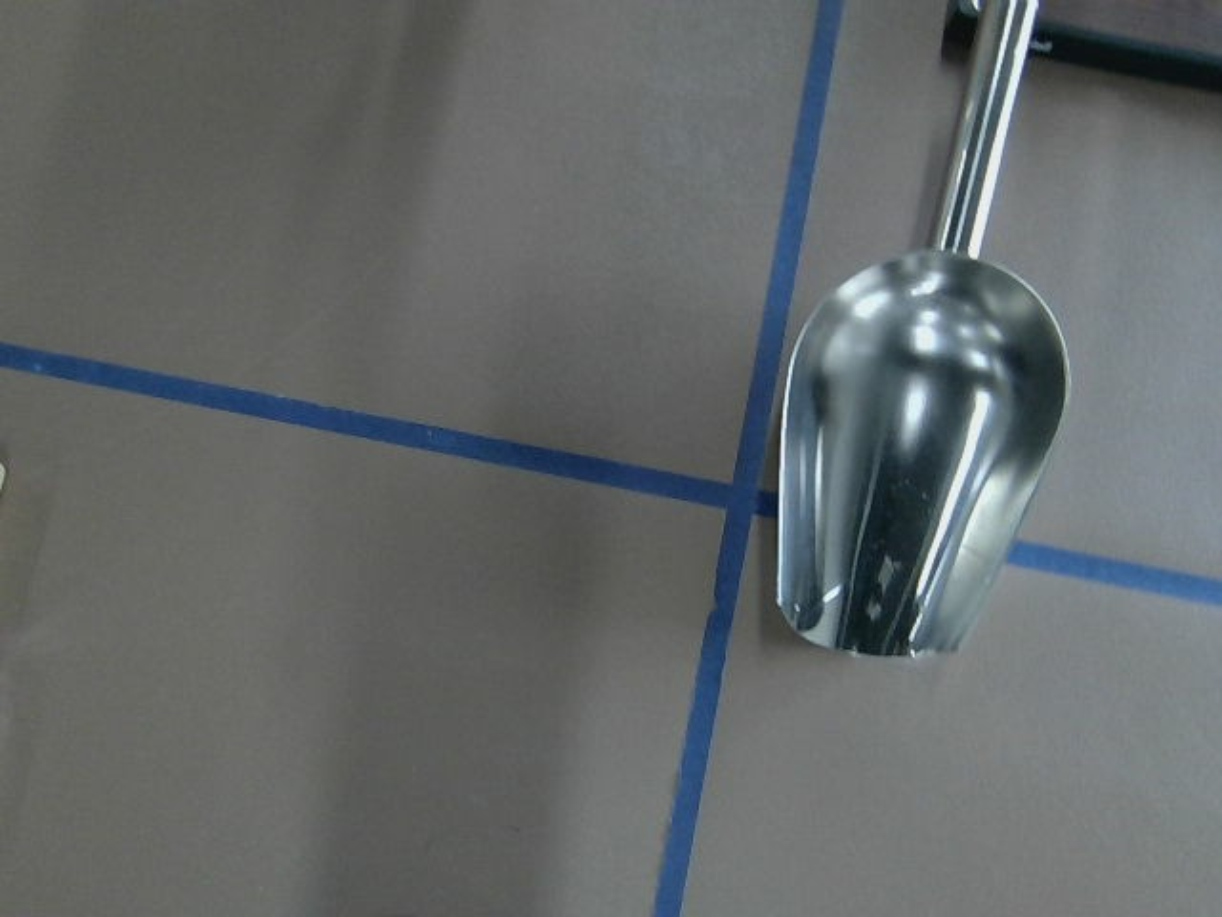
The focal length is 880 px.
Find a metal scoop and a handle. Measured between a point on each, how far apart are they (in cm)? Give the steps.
Metal scoop: at (927, 390), depth ≈ 31.8 cm
Handle: at (999, 52), depth ≈ 30.2 cm
Offset in the image plane ≈ 11.7 cm
Depth offset = 31.8 − 30.2 = 1.6 cm
Distance = √(offset in the image plane² + depth offset²) = √(11.7² + 1.6²) = 11.8 cm
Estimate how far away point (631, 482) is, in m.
0.347
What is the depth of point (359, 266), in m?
0.357
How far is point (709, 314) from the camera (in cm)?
35.4
